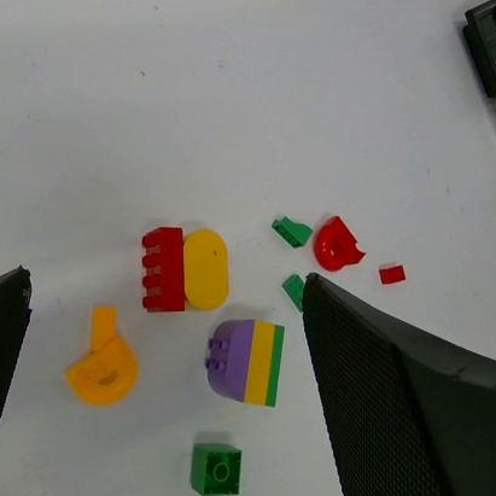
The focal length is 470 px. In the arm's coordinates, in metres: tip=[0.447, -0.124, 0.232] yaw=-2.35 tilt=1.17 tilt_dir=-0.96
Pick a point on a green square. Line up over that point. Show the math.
Green square: at (216, 468)
Going straight down, the gripper lands at: (56, 316)
Error right in the image ≈ 0.128 m
Error up in the image ≈ -0.111 m
Image right, in the arm's axes = (cos(yaw), sin(yaw)) = (cos(-2.35), sin(-2.35)) = (-0.703, -0.711)
Image up, in the arm's axes = (-sin(yaw), cos(yaw)) = (0.711, -0.703)
Move = error right · image right + error up · image up = 0.128 · (-0.703, -0.711) + (-0.111) · (0.711, -0.703) = (-0.169, -0.013) m
Goal = tip + move = (0.447, -0.124) + (-0.169, -0.013) = (0.278, -0.137) m
Length of the move = √((-0.169)² + (-0.013)²) = 0.169 m
Already lined up (within 0.02 m)? 0.169 ≥ 0.02, so no
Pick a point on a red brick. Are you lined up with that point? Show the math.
Red brick: at (163, 269)
Going straight down, the gripper lands at: (56, 316)
Error right in the image ≈ 0.072 m
Error up in the image ≈ 0.036 m
Image right, in the arm's axes = (cos(yaw), sin(yaw)) = (cos(-2.35), sin(-2.35)) = (-0.703, -0.711)
Image up, in the arm's axes = (-sin(yaw), cos(yaw)) = (0.711, -0.703)
Move = error right · image right + error up · image up = 0.072 · (-0.703, -0.711) + 0.036 · (0.711, -0.703) = (-0.025, -0.076) m
Goal = tip + move = (0.447, -0.124) + (-0.025, -0.076) = (0.422, -0.200) m
Length of the move = √((-0.025)² + (-0.076)²) = 0.080 m
Lined up (within 0.02 m)? 0.080 ≥ 0.02, so no
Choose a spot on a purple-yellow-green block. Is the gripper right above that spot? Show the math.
Purple-yellow-green block: at (246, 360)
Going straight down, the gripper lands at: (56, 316)
Error right in the image ≈ 0.143 m
Error up in the image ≈ -0.030 m
Image right, in the arm's axes = (cos(yaw), sin(yaw)) = (cos(-2.35), sin(-2.35)) = (-0.703, -0.711)
Image up, in the arm's axes = (-sin(yaw), cos(yaw)) = (0.711, -0.703)
Move = error right · image right + error up · image up = 0.143 · (-0.703, -0.711) + (-0.030) · (0.711, -0.703) = (-0.122, -0.081) m
Goal = tip + move = (0.447, -0.124) + (-0.122, -0.081) = (0.325, -0.205) m
Length of the move = √((-0.122)² + (-0.081)²) = 0.146 m
Lined up (within 0.02 m)? 0.146 ≥ 0.02, so no
